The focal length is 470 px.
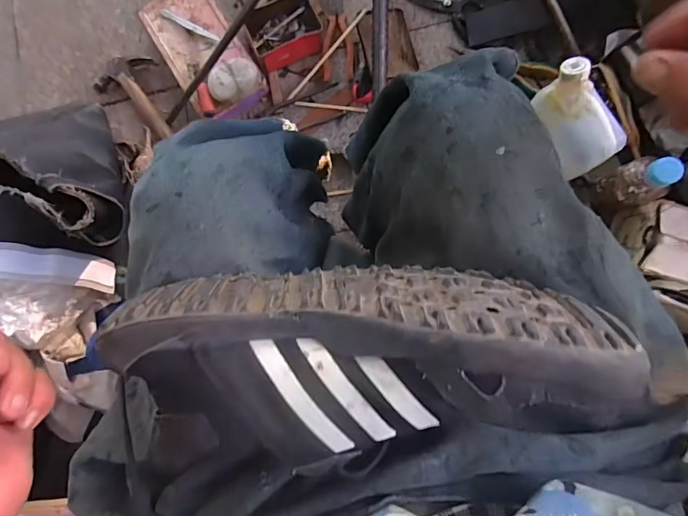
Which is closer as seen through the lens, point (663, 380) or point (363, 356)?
point (363, 356)

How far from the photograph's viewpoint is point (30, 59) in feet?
2.506

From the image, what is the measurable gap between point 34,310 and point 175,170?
1.286 ft

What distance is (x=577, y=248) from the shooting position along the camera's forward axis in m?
0.297

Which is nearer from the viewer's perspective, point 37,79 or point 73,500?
point 73,500

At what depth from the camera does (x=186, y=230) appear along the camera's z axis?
0.294m

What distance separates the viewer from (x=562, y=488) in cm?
24.5

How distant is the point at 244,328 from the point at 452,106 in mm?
183

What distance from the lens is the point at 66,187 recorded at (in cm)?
51.4

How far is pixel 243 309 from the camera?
0.232 meters

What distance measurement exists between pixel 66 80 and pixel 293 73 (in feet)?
1.281

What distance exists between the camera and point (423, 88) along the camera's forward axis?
0.304 metres

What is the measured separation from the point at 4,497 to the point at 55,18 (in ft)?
2.719

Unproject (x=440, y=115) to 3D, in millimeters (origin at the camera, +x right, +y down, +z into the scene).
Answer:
(59, -88, 293)

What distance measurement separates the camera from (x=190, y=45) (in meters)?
0.709

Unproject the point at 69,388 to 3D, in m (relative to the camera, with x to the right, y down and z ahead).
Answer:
(-0.350, 0.166, 0.563)

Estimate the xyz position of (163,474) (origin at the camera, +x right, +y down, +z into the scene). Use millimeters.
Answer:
(-118, 142, 295)

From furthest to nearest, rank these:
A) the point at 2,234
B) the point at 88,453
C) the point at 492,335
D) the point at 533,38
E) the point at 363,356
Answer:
1. the point at 533,38
2. the point at 2,234
3. the point at 88,453
4. the point at 363,356
5. the point at 492,335

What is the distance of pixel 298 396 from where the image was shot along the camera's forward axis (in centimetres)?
22.9

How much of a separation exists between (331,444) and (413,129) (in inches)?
7.78

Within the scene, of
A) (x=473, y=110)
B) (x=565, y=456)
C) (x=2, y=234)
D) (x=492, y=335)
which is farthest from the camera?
(x=2, y=234)

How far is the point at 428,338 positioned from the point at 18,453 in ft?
0.738

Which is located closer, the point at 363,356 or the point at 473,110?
the point at 363,356
